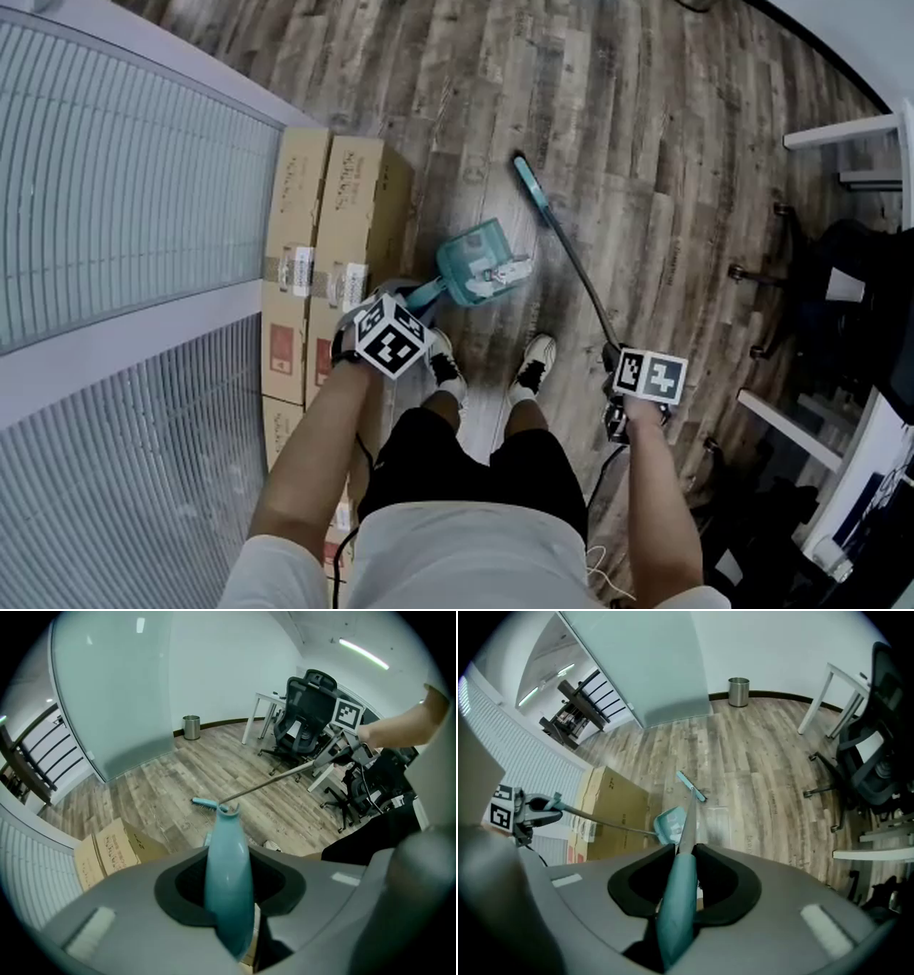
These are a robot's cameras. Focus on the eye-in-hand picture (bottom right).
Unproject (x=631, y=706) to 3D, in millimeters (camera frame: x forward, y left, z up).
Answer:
(990, 634, 1000)

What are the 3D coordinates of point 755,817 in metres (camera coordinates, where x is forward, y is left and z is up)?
(0.638, -0.457, -0.164)

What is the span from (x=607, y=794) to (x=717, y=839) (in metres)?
0.70

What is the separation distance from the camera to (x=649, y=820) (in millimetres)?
828

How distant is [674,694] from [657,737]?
1.616 feet

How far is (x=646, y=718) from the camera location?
115.2cm

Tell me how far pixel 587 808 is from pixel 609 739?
5.429 ft

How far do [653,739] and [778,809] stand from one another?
1.35m

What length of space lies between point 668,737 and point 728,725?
63.4 cm

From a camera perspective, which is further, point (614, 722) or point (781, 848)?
point (614, 722)

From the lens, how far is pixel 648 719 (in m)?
1.17

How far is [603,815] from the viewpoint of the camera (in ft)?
1.55

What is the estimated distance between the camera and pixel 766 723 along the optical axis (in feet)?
2.77

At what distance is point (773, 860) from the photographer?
52.0 cm

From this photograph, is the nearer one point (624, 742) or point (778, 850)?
point (778, 850)

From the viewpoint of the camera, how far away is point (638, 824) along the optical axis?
73.8cm

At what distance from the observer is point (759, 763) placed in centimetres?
74.5

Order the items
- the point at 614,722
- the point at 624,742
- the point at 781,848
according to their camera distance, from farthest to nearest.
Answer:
1. the point at 614,722
2. the point at 624,742
3. the point at 781,848

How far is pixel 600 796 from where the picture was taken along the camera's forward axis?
471mm

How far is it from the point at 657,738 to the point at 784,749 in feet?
4.16

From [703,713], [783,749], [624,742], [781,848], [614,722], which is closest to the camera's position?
[781,848]

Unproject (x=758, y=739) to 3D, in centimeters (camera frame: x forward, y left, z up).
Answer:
(80.9, -64.7, 47.1)

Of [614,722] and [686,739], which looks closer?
[686,739]
